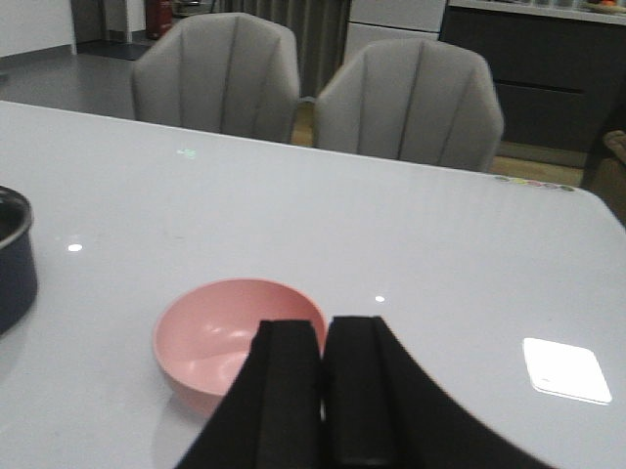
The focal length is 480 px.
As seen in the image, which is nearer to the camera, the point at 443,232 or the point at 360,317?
the point at 360,317

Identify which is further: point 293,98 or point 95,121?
point 293,98

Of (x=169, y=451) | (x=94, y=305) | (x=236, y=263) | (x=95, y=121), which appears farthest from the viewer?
(x=95, y=121)

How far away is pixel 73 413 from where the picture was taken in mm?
364

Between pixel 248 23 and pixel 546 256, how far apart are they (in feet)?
3.38

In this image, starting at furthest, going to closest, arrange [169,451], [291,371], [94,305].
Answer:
[94,305] → [169,451] → [291,371]

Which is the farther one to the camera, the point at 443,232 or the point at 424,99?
the point at 424,99

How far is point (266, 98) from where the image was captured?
1293 mm

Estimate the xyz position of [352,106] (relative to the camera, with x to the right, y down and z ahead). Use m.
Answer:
(0.108, -0.300, 1.237)

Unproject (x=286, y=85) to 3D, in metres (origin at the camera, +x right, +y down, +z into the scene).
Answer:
(-0.063, -0.354, 1.242)

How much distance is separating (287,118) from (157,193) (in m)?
0.62

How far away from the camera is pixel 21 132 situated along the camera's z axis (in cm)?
86.5

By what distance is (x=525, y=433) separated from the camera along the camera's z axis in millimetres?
386

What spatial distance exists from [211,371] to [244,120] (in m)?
1.05

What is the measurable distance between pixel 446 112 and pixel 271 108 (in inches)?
17.79

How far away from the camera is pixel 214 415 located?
0.08m

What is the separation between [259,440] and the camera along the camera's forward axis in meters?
0.07

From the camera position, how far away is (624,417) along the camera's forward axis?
409 mm

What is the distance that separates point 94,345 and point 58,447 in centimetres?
10.3

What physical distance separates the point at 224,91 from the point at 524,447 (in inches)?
47.43

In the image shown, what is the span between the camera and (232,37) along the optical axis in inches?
52.57

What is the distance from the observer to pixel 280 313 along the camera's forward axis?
16.84 inches

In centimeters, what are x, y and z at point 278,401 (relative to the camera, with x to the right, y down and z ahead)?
(-0.5, 3.0, 8.2)
